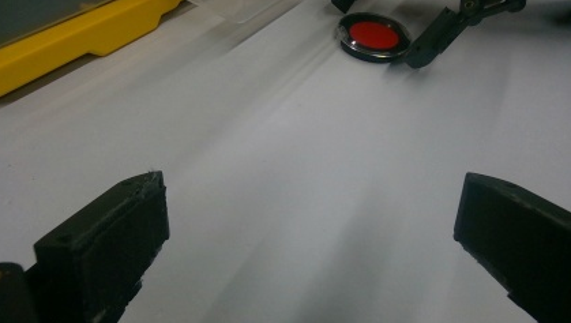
The distance from the camera to pixel (534, 166) is 184 mm.
Of pixel (270, 45) and pixel (214, 263), the one farther from the camera is pixel (270, 45).
Pixel (519, 64) sits 249 mm from the camera.
Along the camera's viewing axis, pixel (337, 41) is 248 mm out.
